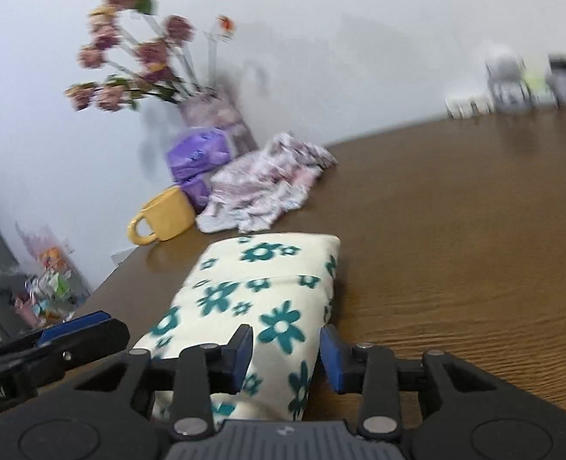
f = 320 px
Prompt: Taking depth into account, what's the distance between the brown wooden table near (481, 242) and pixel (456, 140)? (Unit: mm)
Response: 297 millimeters

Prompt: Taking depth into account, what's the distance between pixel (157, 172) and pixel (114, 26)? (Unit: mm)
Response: 542 millimeters

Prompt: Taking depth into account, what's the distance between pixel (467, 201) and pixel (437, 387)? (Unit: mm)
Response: 299 millimeters

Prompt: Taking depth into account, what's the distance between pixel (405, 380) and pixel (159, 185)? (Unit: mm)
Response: 1082 millimeters

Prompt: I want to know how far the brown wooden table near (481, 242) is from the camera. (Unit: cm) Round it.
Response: 24 centimeters

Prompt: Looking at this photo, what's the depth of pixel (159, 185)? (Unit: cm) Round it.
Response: 104 centimeters

